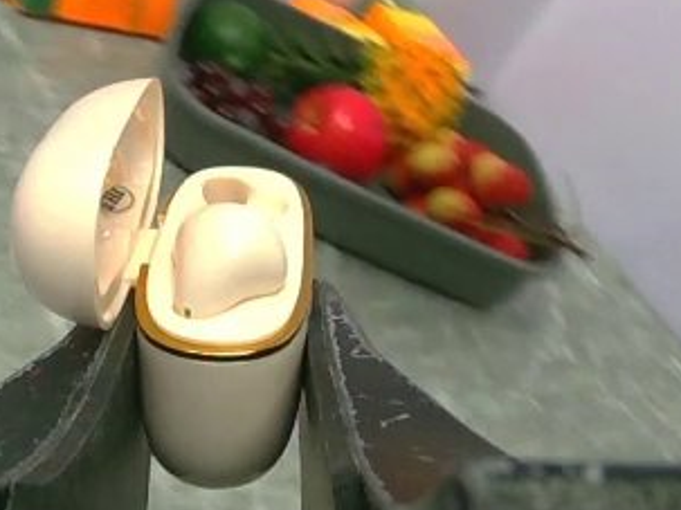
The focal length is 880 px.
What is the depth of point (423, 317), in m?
0.647
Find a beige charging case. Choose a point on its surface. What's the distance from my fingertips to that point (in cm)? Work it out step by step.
Where the fingertips would meet: at (236, 296), depth ≈ 14.9 cm
Beige charging case: at (216, 266), depth ≈ 10.9 cm
Forward = object depth − fingertip depth = 10.9 − 14.9 = -4.0 cm
Right of the fingertips ≈ -0.1 cm
Down from the fingertips ≈ -0.8 cm
Straight-line distance = √(forward² + right² + down²) = √((-4.0)² + (-0.1)² + (-0.8)²) = 4.1 cm
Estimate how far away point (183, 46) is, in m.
0.726
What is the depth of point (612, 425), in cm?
65.3
